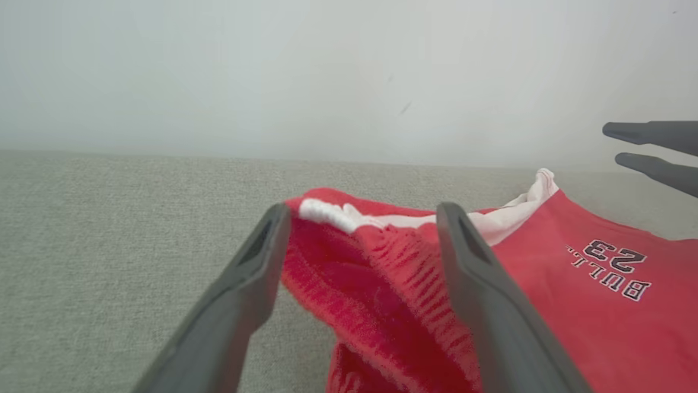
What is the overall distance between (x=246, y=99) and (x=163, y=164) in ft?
0.576

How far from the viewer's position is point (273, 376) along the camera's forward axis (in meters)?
0.160

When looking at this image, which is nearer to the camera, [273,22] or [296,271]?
[296,271]

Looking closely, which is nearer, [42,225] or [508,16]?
[42,225]

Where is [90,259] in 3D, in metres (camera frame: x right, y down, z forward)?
(-0.134, 0.033, 0.191)

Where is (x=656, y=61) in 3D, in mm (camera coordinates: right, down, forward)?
(493, -217, 560)

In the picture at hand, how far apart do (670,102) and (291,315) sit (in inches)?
30.44

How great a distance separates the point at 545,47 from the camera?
499mm

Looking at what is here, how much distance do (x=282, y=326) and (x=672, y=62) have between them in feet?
2.420

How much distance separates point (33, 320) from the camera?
0.157 meters

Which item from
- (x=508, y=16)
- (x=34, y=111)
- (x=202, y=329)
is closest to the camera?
(x=202, y=329)

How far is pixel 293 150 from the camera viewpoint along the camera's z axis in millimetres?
490

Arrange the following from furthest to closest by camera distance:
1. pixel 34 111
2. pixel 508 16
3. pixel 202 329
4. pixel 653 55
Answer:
pixel 653 55 > pixel 508 16 > pixel 34 111 > pixel 202 329

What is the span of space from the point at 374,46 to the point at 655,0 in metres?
0.423

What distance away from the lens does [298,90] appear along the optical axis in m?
0.447

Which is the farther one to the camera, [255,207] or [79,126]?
[79,126]

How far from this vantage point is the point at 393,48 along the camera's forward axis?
449 millimetres

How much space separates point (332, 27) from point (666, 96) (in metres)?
0.602

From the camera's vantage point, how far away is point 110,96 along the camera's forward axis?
39.5 centimetres

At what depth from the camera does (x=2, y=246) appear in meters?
0.186

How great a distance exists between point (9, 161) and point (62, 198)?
6.4cm

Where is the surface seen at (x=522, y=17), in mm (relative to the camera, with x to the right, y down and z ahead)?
(225, -232, 466)

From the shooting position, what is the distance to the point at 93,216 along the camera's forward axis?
0.217 metres
